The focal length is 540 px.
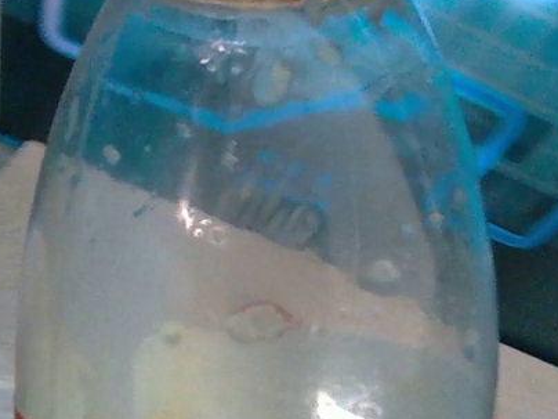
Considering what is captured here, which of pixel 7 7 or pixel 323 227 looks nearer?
pixel 323 227

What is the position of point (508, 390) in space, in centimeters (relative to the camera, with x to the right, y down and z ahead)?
(29.5, 23.3, 69.3)

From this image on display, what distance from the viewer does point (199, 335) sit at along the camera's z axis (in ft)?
0.197

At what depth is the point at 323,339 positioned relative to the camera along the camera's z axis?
0.204ft

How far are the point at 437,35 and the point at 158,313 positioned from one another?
0.504 metres

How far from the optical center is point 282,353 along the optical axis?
6.0cm

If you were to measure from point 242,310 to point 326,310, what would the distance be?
0.010 m

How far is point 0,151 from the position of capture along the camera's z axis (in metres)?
0.647

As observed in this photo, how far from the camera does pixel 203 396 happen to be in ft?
0.186

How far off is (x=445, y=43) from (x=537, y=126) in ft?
0.427

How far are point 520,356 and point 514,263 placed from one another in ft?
0.531

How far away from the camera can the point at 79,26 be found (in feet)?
1.816

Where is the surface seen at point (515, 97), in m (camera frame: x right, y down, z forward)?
(0.226, -0.106, 0.535)

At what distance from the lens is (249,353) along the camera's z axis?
6.0 cm

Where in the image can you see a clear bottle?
[257,331]

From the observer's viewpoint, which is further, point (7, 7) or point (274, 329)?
point (7, 7)

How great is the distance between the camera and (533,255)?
655 millimetres
